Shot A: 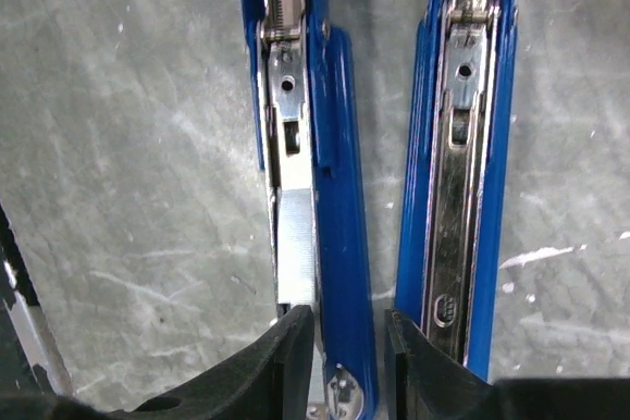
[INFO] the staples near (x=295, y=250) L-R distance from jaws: left by 1.7 cm
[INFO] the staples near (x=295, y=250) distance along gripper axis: 1.7 cm
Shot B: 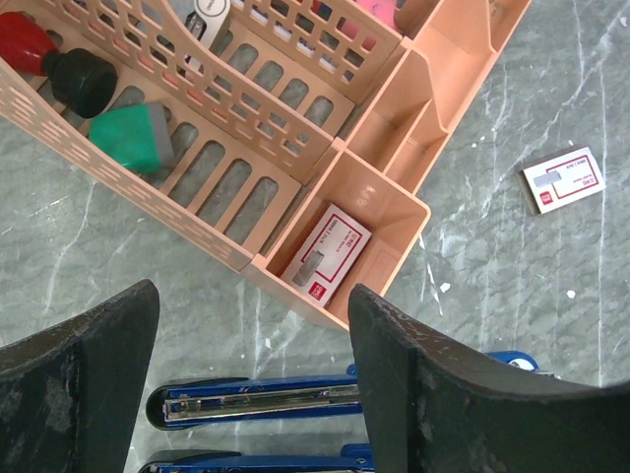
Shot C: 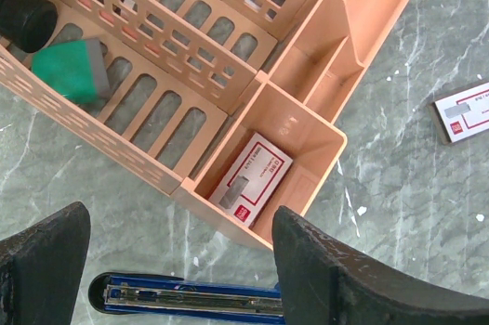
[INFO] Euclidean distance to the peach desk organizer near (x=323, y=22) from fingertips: 20.8 cm
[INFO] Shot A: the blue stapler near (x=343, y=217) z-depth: 16.6 cm
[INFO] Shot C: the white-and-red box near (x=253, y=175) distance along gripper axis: 10.7 cm
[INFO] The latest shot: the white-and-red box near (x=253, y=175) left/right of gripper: right
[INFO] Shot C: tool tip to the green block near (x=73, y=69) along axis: 15.4 cm
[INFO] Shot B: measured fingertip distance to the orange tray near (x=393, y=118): 22.2 cm
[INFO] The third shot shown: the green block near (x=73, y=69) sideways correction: left by 8.4 cm
